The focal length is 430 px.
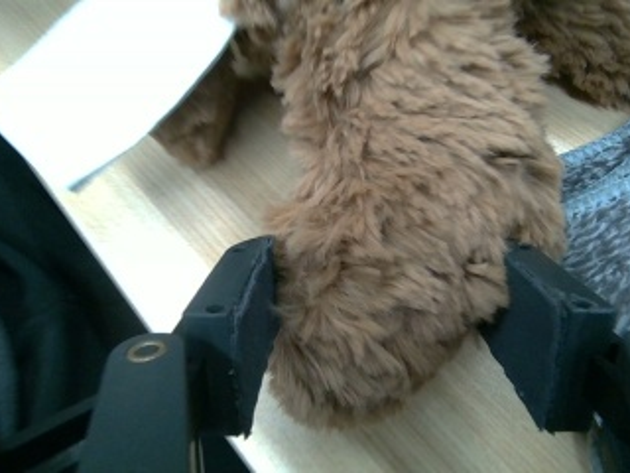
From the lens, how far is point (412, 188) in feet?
0.280

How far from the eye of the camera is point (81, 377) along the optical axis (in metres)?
0.223

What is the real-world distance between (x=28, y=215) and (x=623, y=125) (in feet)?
1.063

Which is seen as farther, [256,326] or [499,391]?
[499,391]

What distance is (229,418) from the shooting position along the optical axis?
0.241ft

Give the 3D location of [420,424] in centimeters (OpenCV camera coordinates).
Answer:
(3.0, 5.4, 12.0)

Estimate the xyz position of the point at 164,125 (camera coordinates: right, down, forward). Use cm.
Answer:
(-5.3, -4.0, 15.5)

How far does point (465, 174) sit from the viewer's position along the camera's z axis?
3.33 inches

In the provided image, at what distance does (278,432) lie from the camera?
0.127 metres

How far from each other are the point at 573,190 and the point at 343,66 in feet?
0.314

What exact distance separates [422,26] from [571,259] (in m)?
0.084

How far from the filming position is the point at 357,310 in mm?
85

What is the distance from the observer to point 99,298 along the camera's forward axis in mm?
250

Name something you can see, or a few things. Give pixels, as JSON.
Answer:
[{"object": "white tag", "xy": [111, 75]}]

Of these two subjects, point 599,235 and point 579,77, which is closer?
point 599,235

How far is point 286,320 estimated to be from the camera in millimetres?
91

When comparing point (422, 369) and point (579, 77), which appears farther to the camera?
point (579, 77)
